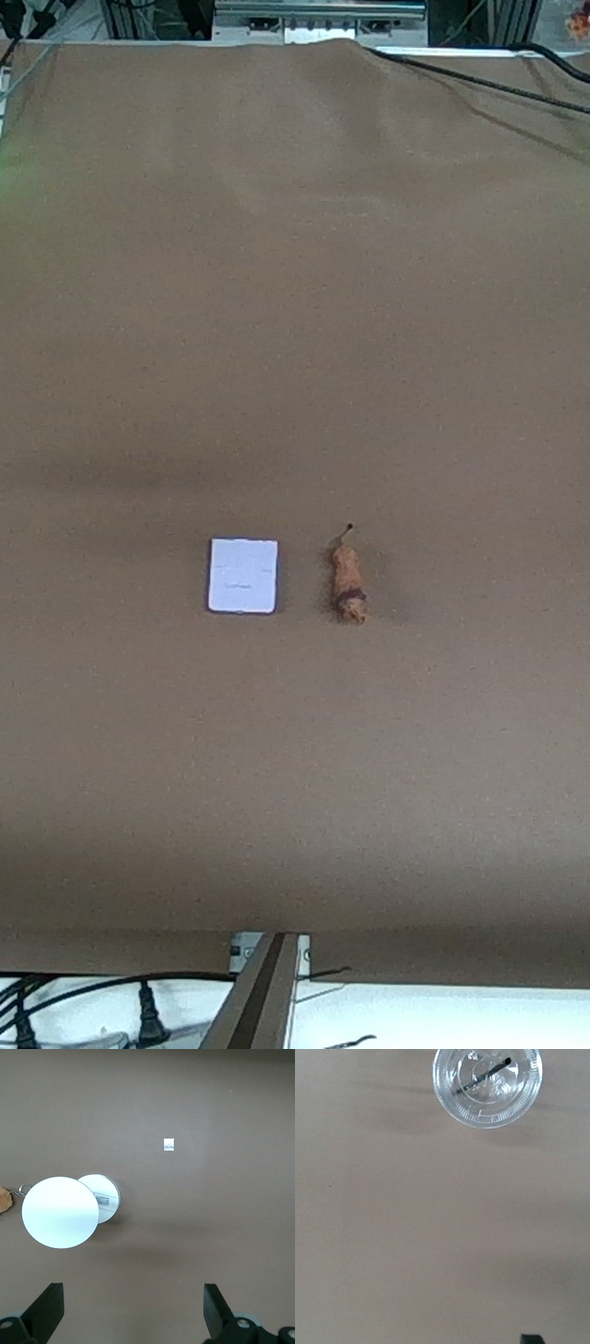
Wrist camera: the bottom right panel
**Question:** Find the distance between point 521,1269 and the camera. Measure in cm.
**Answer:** 57 cm

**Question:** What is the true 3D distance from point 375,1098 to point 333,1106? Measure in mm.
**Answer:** 54 mm

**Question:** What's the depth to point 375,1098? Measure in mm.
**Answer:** 514 mm

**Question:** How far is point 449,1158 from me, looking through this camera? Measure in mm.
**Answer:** 533 mm

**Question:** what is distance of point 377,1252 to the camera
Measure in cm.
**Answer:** 56 cm

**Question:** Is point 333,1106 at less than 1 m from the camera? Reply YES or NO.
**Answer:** YES

